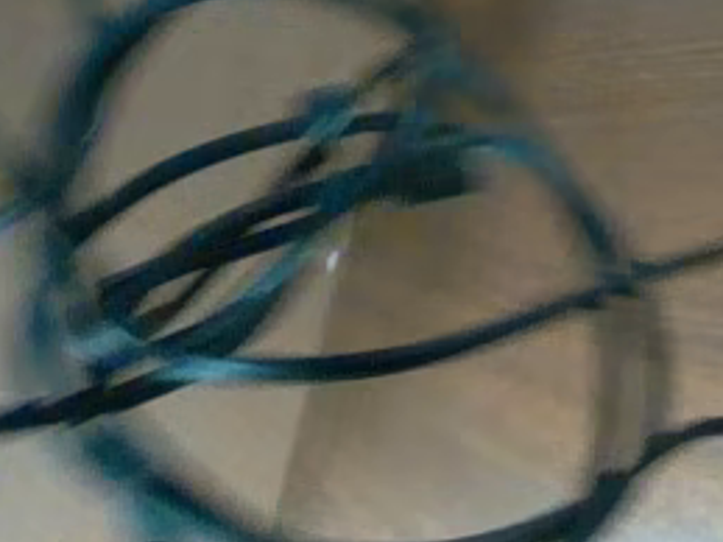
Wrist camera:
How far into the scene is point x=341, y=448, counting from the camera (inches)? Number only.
35.5
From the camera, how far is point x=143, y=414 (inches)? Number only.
38.1
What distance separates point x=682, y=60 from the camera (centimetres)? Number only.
55.1
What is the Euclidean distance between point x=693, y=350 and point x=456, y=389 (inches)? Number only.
10.5
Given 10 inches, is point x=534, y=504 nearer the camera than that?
nope
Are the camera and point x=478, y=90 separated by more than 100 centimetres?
nope
